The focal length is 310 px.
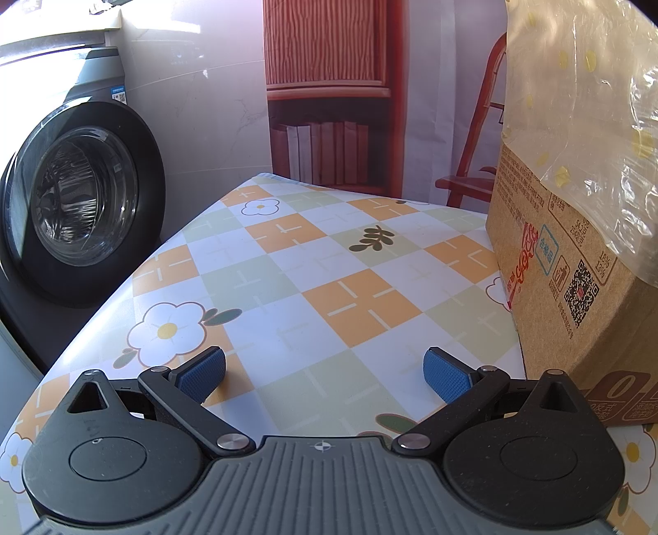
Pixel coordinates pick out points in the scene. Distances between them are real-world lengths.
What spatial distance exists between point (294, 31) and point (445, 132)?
275 millimetres

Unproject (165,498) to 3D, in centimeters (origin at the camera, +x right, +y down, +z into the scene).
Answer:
(-2.8, 3.9, 3.9)

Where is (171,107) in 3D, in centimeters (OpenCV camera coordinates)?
(-43.0, -48.4, 69.6)

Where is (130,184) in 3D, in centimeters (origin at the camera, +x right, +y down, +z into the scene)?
(-50.9, -24.7, 66.9)

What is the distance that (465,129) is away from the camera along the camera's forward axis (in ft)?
1.357

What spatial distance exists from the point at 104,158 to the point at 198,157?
28.3 centimetres

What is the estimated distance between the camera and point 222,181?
33.29 inches

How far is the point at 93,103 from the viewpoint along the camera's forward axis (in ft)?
1.434

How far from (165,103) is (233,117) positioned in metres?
0.217

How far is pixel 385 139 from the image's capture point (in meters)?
0.424

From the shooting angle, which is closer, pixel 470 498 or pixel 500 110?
pixel 470 498

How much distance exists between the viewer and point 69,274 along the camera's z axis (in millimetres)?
504

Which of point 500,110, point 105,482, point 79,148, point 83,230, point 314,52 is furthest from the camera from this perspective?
point 83,230

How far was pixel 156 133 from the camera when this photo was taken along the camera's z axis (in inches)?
29.16

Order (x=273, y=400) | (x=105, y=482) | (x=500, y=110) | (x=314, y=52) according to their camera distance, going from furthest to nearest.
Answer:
1. (x=500, y=110)
2. (x=314, y=52)
3. (x=273, y=400)
4. (x=105, y=482)

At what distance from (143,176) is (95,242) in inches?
8.44

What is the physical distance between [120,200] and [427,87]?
2.492 ft

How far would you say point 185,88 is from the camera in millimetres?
664

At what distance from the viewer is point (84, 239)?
0.634 meters

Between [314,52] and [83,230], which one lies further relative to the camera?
[83,230]

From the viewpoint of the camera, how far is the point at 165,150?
0.777 m

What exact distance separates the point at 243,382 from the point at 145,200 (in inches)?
29.10

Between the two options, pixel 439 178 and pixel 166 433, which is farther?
pixel 439 178
